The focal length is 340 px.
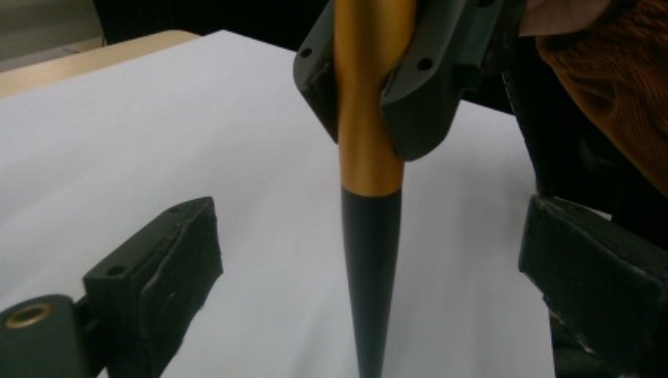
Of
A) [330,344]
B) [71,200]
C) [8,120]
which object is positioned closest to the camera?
[330,344]

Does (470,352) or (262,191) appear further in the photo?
(262,191)

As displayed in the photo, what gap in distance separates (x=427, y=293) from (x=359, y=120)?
0.590 feet

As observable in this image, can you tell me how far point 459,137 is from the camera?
40.1 cm

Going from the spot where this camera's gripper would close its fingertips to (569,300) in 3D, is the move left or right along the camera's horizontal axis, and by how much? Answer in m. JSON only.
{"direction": "right", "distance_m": 0.043}

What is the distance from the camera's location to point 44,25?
1.323 meters

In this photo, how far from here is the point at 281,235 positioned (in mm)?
246

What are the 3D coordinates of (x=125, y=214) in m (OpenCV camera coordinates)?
(-0.146, 0.018, 0.238)

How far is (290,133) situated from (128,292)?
0.304 meters

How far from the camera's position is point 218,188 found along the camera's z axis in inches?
10.74

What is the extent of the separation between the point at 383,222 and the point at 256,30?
1141 mm

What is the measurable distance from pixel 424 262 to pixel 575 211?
176 millimetres

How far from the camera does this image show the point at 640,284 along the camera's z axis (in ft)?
0.197

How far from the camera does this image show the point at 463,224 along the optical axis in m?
0.286

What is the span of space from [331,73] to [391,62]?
15 mm

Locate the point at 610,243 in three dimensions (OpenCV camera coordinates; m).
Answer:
(0.055, 0.011, 0.068)

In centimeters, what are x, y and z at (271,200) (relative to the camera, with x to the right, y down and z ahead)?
(-5.0, 0.9, 27.2)

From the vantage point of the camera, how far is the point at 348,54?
0.247ft

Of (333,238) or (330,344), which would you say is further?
(333,238)

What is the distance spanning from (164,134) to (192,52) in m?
0.215

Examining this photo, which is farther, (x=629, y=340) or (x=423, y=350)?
(x=423, y=350)

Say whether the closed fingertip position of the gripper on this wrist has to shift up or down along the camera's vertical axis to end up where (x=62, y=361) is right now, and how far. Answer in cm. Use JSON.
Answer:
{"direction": "down", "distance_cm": 1.7}

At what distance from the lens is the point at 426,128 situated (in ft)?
0.251

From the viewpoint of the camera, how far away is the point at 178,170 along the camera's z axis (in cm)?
28.2

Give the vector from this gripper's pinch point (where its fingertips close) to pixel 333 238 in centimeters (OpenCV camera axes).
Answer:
(-1.1, 2.9, 13.8)

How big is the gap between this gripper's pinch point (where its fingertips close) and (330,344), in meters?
0.111

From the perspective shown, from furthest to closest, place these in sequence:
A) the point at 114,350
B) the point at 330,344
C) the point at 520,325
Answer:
the point at 520,325
the point at 330,344
the point at 114,350
